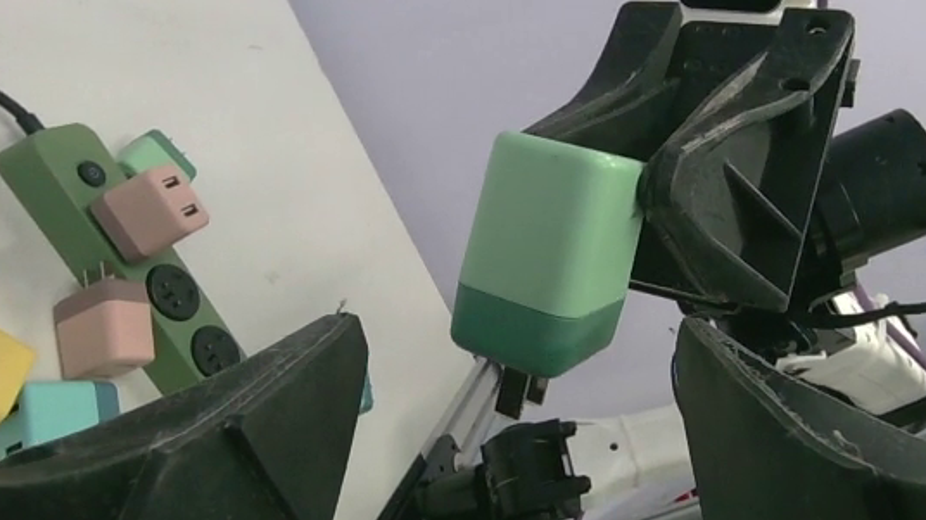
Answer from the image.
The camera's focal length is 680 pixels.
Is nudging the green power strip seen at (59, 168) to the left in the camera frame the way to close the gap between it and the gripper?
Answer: no
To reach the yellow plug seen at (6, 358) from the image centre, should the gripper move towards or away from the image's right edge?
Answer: away from
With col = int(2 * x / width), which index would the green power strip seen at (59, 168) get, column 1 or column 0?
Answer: column 0
